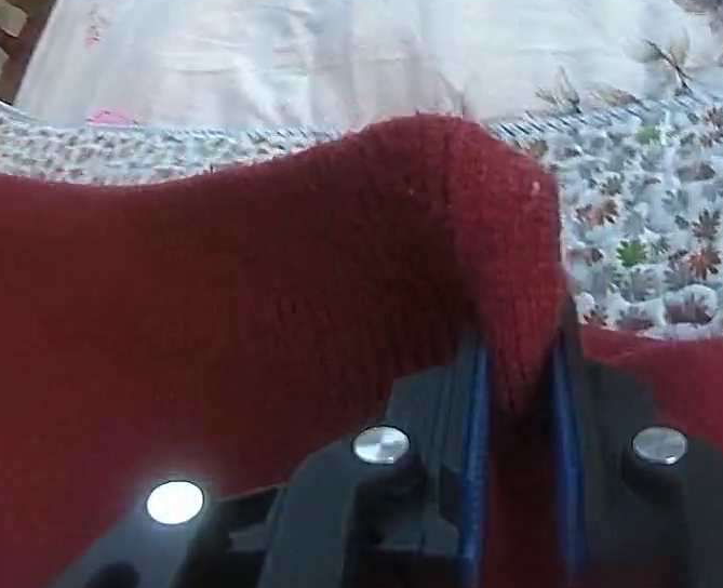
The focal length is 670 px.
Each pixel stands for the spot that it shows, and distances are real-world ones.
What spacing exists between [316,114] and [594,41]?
275mm

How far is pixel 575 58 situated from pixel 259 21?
0.413 m

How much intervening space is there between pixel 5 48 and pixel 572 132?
2.474 meters

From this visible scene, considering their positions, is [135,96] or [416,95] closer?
[416,95]

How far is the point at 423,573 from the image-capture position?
0.071 m

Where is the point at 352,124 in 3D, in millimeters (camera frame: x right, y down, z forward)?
(-9, -146, 568)

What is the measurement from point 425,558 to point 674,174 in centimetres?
24.1

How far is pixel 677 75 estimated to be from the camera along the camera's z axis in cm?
39.2

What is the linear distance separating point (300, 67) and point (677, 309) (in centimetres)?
51.3

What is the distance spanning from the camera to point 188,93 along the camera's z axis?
744mm

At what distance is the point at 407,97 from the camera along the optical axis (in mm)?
529

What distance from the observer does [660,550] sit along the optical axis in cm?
6.5

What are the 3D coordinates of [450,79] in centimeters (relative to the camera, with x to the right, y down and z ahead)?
(6.8, -16.9, 50.3)

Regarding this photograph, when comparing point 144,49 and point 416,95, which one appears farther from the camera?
point 144,49

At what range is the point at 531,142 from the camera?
340 millimetres

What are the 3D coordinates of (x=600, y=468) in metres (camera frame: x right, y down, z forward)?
(0.028, 0.022, 0.076)

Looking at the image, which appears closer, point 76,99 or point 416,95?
point 416,95

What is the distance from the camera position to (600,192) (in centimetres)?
28.9

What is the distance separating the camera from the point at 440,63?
0.514 meters

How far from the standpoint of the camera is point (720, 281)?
8.60 inches

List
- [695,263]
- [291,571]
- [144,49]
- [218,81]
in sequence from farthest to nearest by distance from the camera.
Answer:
[144,49], [218,81], [695,263], [291,571]

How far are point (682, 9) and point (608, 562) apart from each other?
458 mm

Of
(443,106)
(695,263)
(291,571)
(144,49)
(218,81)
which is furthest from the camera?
(144,49)
